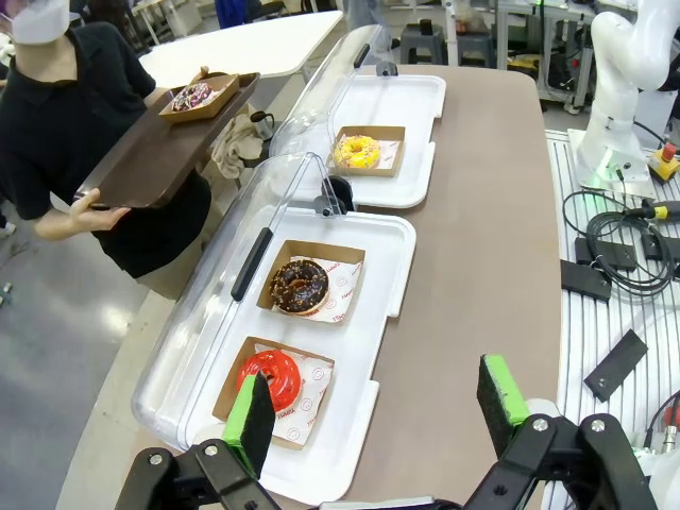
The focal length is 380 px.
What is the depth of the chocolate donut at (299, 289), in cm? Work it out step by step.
True size ≈ 9.2 cm
Edges: (270, 286), (328, 286)
Apparent size = 328 − 270 = 58 px
Distance = focal length × true size / apparent size = 380 × 9.2 / 58 = 60.3 cm
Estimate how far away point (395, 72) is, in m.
0.901
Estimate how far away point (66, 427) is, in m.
1.412
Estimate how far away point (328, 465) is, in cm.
44.3
